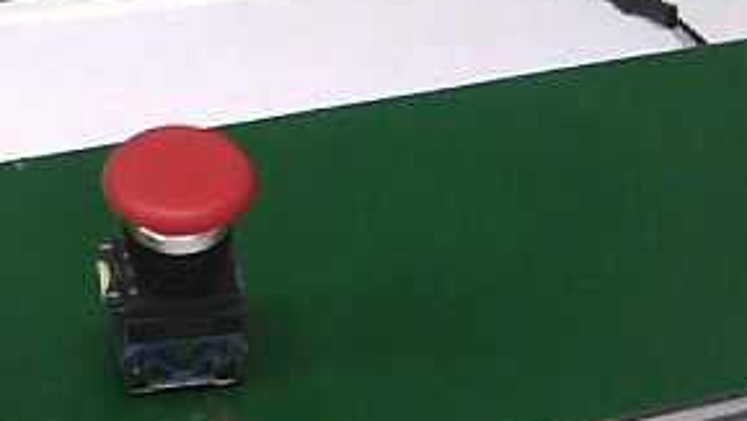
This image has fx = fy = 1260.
Prompt: How wide does the red button at column 182, row 179 measure? Reply in plain English.
Response: From the image, the width of the red button at column 182, row 179 is estimated at 38 mm.

Prompt: How far away from the viewer does the red button at column 182, row 179 sit? Reply in plain English.
Response: The z-distance from the camera to the red button at column 182, row 179 is 314 mm.

